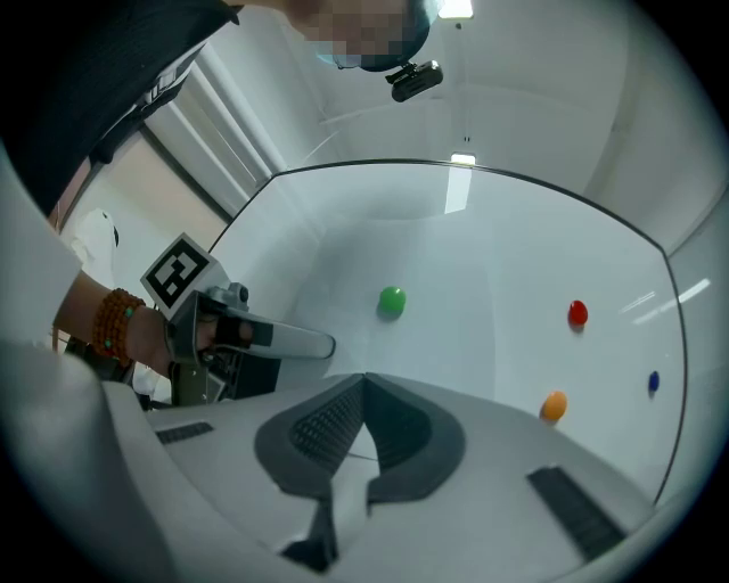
Input: Depth of the magnet at pixel [393, 302] from the viewer? Give it in centimetres. No need to be exact.
Output: About 19 cm.
Input: How far is the surface at [337, 322] from where the picture was taken? Give it in centimetres. No need to be exact.
Output: About 20 cm.
